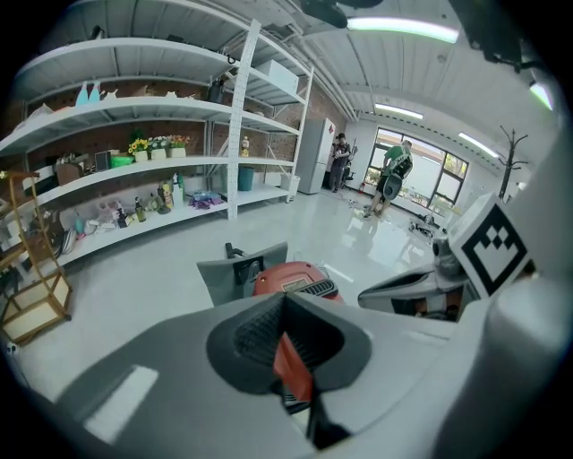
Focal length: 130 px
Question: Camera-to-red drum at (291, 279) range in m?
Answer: Estimated at 0.26 meters.

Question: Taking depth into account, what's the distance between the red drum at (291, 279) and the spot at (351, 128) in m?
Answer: roughly 5.47 meters

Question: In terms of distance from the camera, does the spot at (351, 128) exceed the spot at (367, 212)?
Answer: Yes

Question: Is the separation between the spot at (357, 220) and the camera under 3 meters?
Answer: Yes

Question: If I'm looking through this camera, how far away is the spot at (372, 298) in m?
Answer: Maybe 0.13 meters.

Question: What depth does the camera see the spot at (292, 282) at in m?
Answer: I'd say 0.26 meters.

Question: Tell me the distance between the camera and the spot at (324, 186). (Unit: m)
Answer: About 3.70 meters from the camera.

